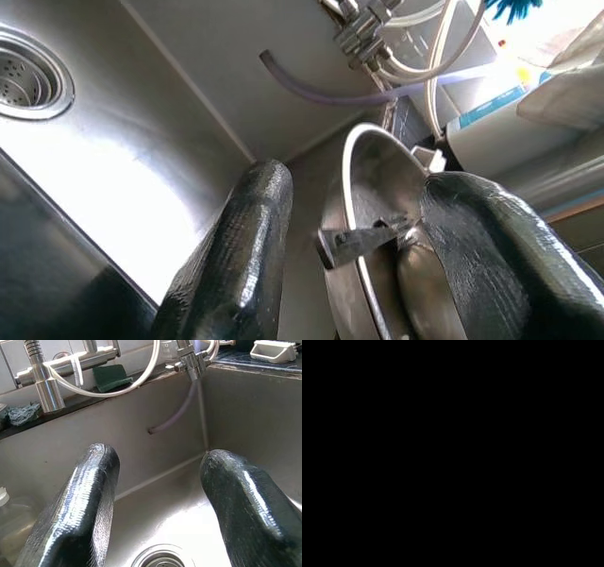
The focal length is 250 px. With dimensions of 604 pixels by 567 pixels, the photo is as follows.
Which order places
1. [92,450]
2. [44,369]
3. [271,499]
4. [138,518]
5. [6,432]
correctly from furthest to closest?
[138,518] > [6,432] > [44,369] > [92,450] > [271,499]

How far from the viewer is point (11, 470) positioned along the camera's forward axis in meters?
0.431

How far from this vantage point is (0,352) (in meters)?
0.402

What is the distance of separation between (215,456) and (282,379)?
33.8 cm

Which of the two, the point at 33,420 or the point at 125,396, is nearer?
the point at 33,420

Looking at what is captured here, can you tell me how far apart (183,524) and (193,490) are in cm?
9.0

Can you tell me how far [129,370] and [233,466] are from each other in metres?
0.483

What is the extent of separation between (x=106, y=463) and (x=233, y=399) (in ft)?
1.438

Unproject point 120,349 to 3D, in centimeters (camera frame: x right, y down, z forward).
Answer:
(-6.2, -21.0, 49.4)

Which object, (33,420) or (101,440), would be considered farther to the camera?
(101,440)

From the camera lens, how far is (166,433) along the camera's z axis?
21.83 inches

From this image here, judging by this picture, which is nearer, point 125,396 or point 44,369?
point 44,369

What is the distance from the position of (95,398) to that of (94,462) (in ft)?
1.288

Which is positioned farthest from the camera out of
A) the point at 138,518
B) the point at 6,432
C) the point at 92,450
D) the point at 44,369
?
the point at 138,518

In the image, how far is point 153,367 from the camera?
1.594ft

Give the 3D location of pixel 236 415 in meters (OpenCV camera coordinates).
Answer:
(0.164, -0.073, 0.483)

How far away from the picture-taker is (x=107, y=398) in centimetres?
45.9

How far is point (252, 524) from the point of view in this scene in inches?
2.53

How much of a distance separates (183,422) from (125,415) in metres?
0.141

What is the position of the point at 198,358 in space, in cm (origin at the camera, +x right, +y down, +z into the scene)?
(7.4, -14.9, 38.9)

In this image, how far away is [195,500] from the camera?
52.1cm

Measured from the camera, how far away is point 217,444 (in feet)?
1.897

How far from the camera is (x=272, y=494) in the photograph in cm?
6.6
